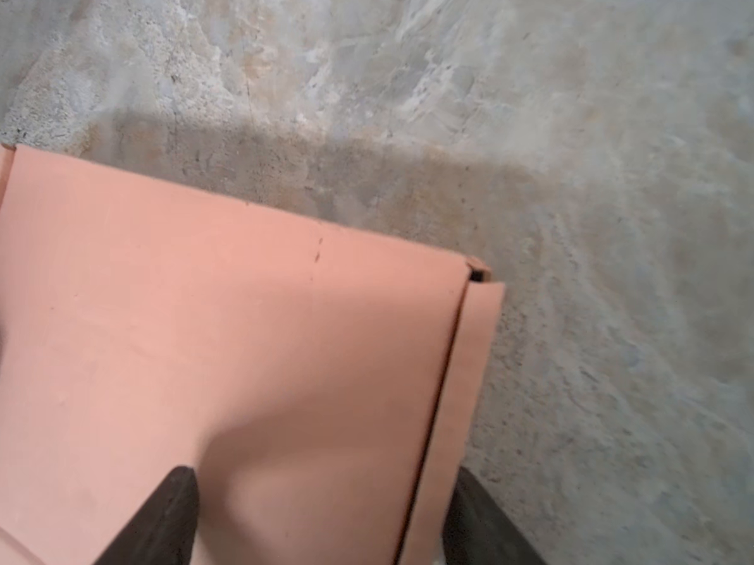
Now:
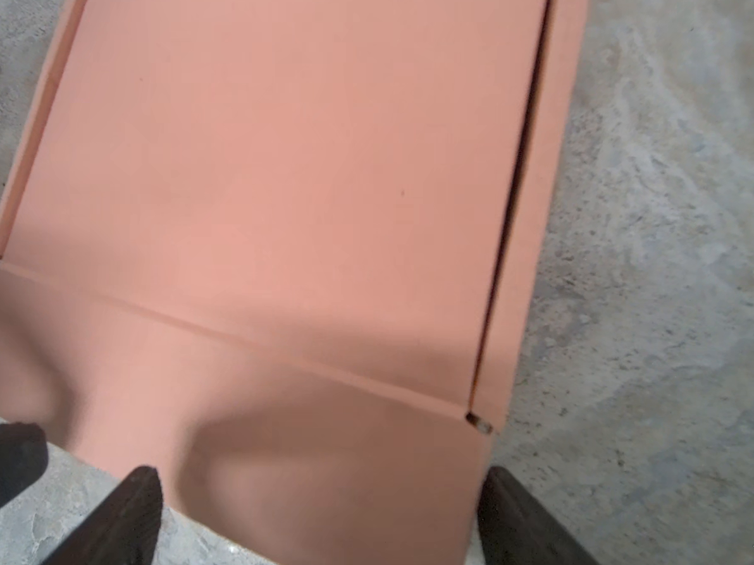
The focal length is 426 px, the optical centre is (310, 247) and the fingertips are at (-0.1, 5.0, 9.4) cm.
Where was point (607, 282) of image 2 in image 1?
[538, 513]
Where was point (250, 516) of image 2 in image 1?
out of view
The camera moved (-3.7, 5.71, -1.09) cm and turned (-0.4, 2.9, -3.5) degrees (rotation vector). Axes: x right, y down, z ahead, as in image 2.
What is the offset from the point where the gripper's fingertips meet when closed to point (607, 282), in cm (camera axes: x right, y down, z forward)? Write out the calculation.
Match in image 1: (538, 513)
Lens distortion: small
Without the rotation = (538, 513) rotated by (0.4, -2.9, 3.5) degrees = (494, 515)
Parallax in y = 515 − 282 = 233 px
Pixels from centre = 515 − 247 = 268 px
Depth = (focal length × move down − pixels from centre × move ahead) ÷ parallax = (426 × 5.71 − 268 × (-1.09)) ÷ 233 = (2432.46 − (-292.12)) ÷ 233 = 2724.58 ÷ 233 = 11.7 cm
Right of the camera = (x − centre x) × depth ÷ focal length = (607 − 310) × 11.7 ÷ 426 = 8.2 cm
Down from the camera = (y − centre y) × depth ÷ focal length = (282 − 247) × 11.7 ÷ 426 = 1.0 cm
Offset = (right, down, depth) − fingertips = (8.2, 1.0, 11.7) − (-0.1, 5.0, 9.4) = (8.3, -4.0, 2.3) cm
Between the fingers? no
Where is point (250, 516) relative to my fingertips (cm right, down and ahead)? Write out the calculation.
Match in image 1: out of view, so can't triangulate
Depth by eye ≈ 9.7 cm
Right of the camera ≈ -1.3 cm
Down from the camera ≈ 5.7 cm
Offset = (right, down, depth) − fingertips = (-1.3, 5.7, 9.7) − (-0.1, 5.0, 9.4) = (-1.2, 0.7, 0.3) cm
Between the fingers? yes
